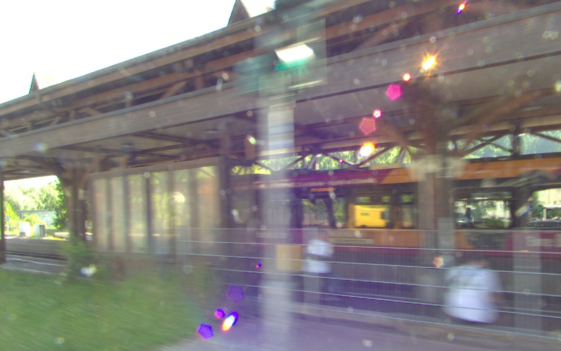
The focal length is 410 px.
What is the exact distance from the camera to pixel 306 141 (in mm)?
9218

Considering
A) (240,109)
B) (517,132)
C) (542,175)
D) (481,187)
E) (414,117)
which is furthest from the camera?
(517,132)

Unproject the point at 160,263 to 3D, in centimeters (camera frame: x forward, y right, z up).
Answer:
(770, -222, -159)

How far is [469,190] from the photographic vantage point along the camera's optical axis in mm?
12983

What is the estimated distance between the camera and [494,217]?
1441 centimetres

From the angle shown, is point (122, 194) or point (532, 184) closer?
point (122, 194)

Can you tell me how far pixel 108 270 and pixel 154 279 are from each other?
99cm

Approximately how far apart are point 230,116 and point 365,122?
88.9 inches

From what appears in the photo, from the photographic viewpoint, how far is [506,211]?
13.8 m

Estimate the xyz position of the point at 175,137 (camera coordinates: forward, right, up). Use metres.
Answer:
(8.32, -2.07, 0.70)

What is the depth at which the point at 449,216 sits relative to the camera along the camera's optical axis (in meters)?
6.04

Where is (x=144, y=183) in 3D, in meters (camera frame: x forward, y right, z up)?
(8.00, -2.58, -0.16)

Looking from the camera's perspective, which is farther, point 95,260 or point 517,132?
point 517,132

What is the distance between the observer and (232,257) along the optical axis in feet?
22.1

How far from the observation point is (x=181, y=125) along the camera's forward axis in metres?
7.22

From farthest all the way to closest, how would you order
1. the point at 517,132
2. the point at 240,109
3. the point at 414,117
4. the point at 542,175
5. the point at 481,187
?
the point at 517,132
the point at 481,187
the point at 542,175
the point at 414,117
the point at 240,109

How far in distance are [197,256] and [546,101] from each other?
19.2 feet

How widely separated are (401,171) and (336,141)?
20.4 ft

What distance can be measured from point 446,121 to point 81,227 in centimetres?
1006

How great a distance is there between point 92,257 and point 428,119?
5910mm

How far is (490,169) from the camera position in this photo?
1273cm

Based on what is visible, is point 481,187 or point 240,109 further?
point 481,187

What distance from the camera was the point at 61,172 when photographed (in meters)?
11.6
